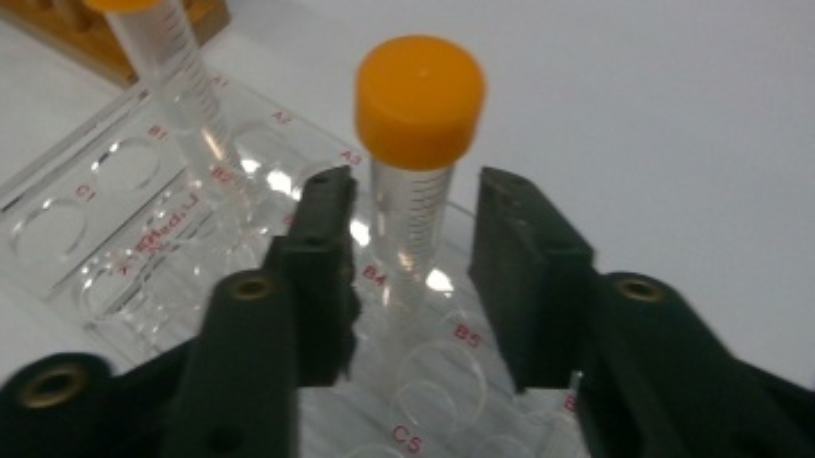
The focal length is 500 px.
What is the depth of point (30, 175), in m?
0.126
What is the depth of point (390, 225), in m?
0.085
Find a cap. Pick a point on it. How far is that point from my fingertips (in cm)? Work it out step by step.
Where the fingertips would meet: pixel (404, 211), depth ≈ 11.2 cm
Cap: pixel (417, 79), depth ≈ 7.8 cm
Ahead = object depth − fingertip depth = 7.8 − 11.2 = -3.4 cm
Right of the fingertips ≈ -0.1 cm
Down from the fingertips ≈ -2.3 cm
Distance = √(ahead² + right² + down²) = √((-3.4)² + (-0.1)² + (-2.3)²) = 4.1 cm
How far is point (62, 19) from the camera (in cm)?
24.7
